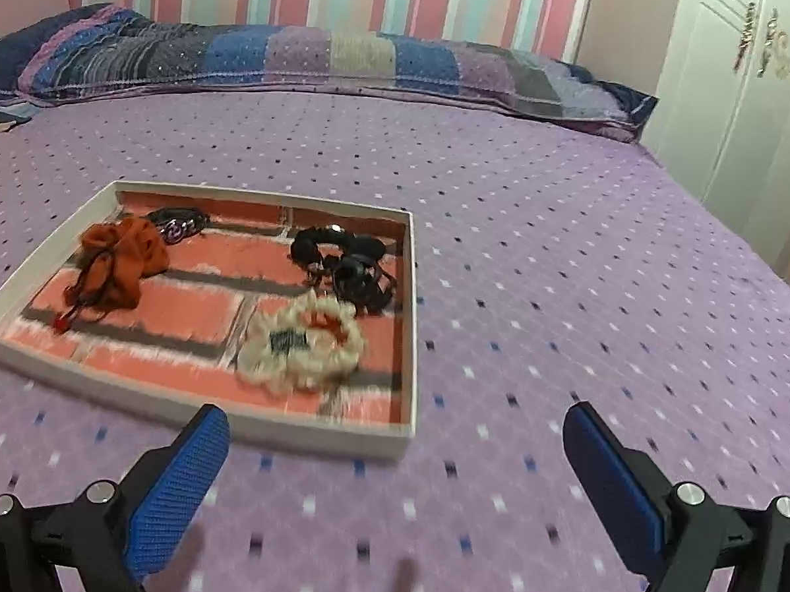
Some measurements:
### If the photo is revealed on screen with an upward wipe, which of the orange scrunchie at 141,253 or the cream scrunchie at 284,354 shows up first?
the cream scrunchie

### From the camera's view, would pushing the orange scrunchie at 141,253 on its right side make it slide toward the cream scrunchie at 284,354?
no

### Suppose someone at the camera is told the orange scrunchie at 141,253 is leftward of the cream scrunchie at 284,354. Were they told the truth?
yes

